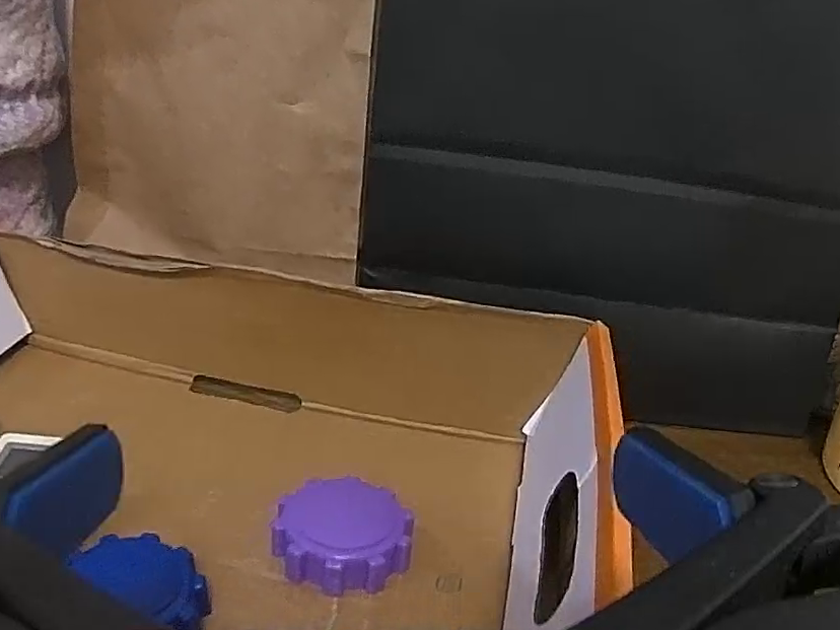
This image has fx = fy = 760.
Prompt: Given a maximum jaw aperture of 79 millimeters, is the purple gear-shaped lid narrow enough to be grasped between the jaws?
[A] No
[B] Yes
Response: [B] Yes

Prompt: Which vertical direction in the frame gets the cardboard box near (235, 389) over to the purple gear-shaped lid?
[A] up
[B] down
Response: [B] down

